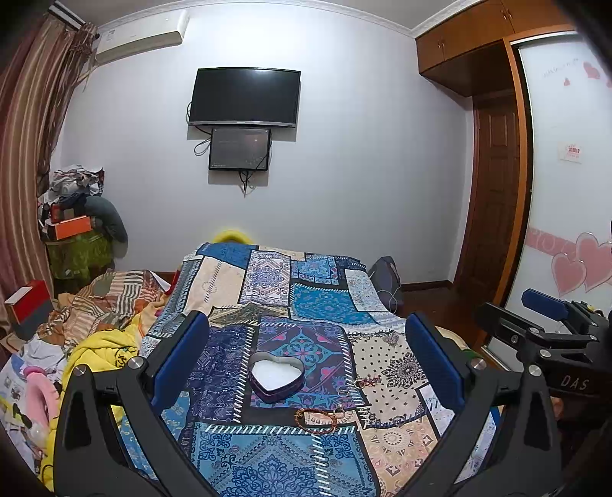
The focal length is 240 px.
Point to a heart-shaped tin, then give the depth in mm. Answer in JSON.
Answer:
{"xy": [276, 377], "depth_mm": 357}

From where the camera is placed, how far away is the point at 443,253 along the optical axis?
6.807 feet

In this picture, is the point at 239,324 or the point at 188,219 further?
the point at 188,219

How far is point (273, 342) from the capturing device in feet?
1.499

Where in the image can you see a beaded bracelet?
[318, 421]

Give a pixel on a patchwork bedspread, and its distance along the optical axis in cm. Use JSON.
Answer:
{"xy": [329, 302], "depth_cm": 80.8}

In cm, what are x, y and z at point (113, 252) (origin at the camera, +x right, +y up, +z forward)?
(-156.0, -4.6, 141.2)

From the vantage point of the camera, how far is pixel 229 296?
0.739 m

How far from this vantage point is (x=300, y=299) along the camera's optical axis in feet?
2.622

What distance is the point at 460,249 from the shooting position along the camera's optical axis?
200.8cm

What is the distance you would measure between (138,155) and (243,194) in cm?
88.6

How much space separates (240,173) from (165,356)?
158.9 centimetres

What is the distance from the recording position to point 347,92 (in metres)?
1.478

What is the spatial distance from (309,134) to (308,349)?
1.469 metres

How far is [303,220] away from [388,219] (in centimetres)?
70.1

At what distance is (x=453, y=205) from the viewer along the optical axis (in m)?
1.941

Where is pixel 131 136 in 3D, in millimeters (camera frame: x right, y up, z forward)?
(-1305, 815, 1237)

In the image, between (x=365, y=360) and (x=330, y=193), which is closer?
(x=365, y=360)

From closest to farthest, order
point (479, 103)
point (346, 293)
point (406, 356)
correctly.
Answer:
point (406, 356) < point (346, 293) < point (479, 103)

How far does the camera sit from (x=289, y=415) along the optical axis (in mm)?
294
